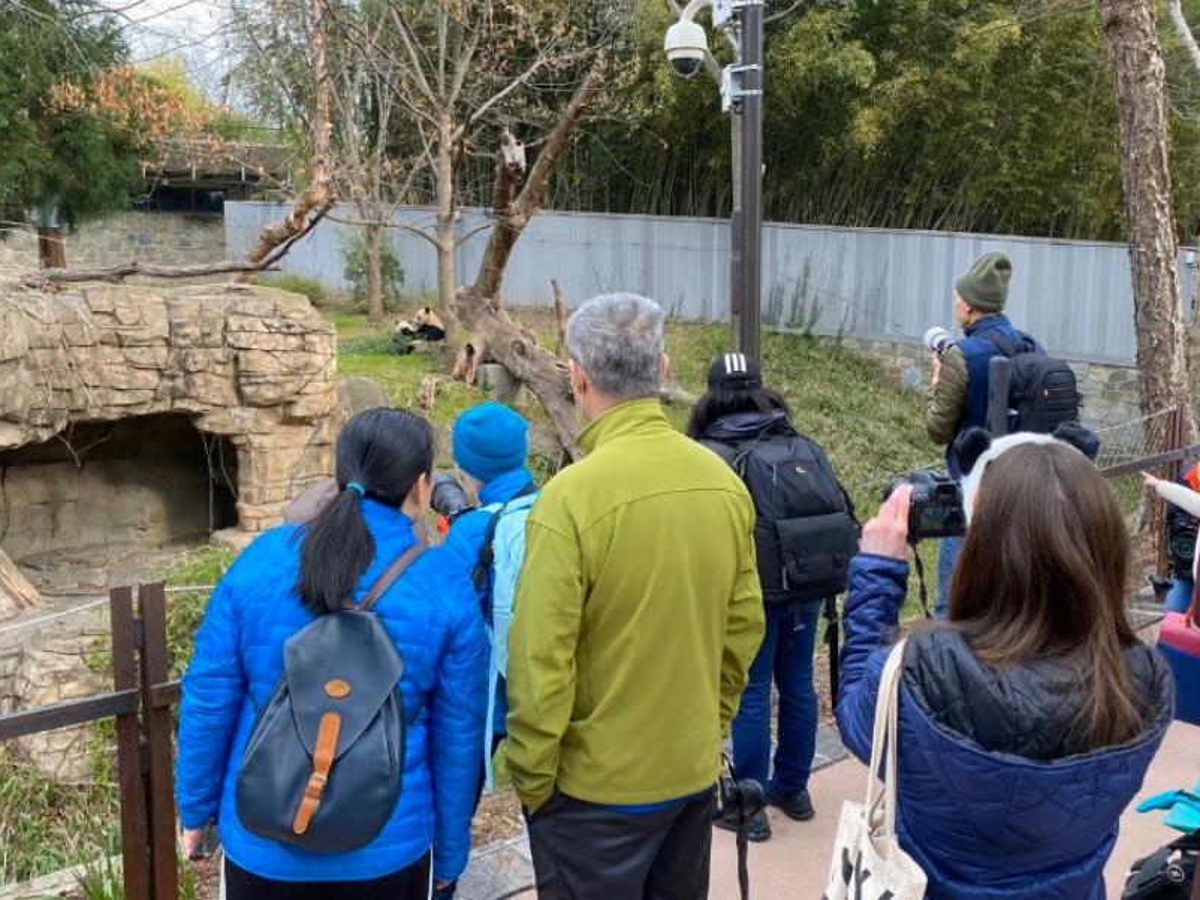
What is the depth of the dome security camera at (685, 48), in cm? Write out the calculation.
Edge pixels: (685, 20), (685, 77)
Real size ~ 34.3 cm
Size in the image = 77 - 20 = 57 px
Focal length ~ 1110 px
Distance from the camera = focal length * real size / size in the image = 1110 * 34.3 / 57 = 667.9 cm
